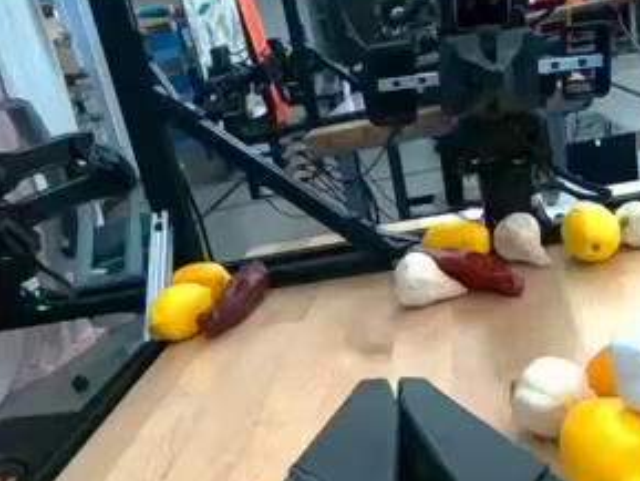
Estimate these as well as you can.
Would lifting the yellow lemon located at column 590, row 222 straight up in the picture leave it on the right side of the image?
yes
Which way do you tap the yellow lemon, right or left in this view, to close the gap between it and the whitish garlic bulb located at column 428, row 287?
left
